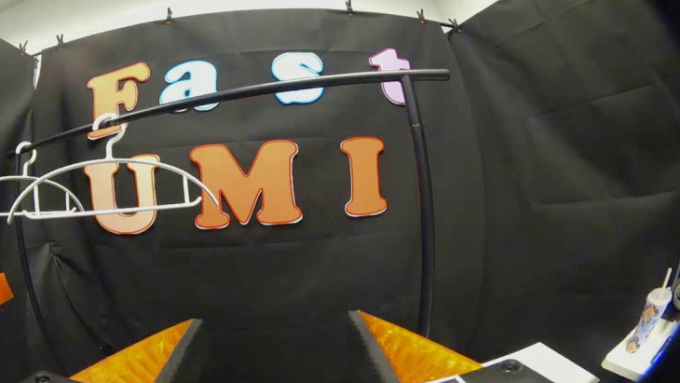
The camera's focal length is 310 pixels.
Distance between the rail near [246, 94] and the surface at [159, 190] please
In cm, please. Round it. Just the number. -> 75
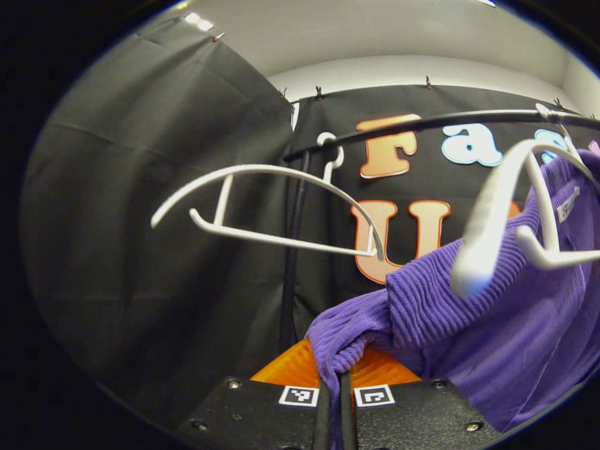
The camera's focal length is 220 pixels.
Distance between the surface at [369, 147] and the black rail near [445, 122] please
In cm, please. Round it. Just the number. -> 59
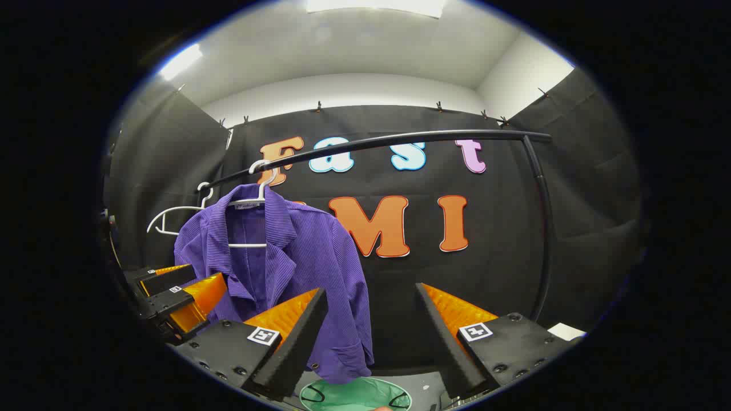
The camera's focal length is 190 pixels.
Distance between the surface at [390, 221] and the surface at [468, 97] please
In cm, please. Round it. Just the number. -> 207
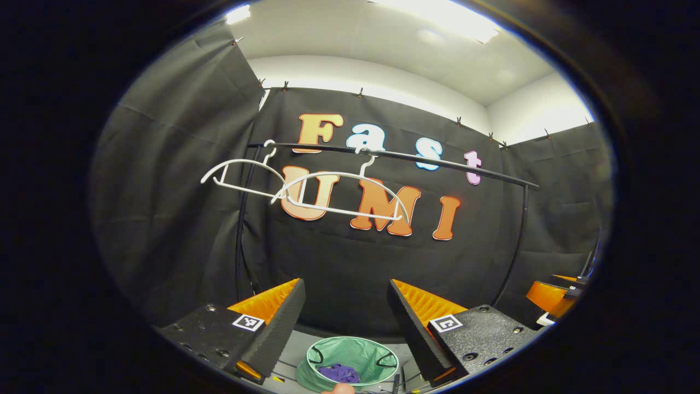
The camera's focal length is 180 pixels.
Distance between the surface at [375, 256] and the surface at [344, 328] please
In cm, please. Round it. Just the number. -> 70
